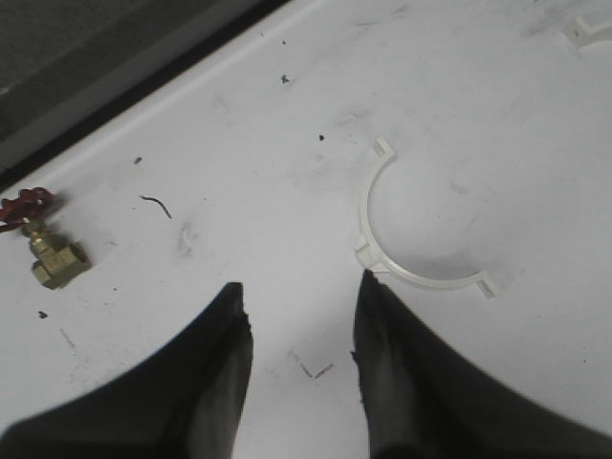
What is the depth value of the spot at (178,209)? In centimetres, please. 39.2 cm
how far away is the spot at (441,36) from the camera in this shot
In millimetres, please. 415 mm
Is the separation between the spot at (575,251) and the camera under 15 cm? no
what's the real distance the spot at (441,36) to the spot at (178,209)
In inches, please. 10.7 in
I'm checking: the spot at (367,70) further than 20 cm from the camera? yes
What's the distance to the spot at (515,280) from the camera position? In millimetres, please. 357 mm
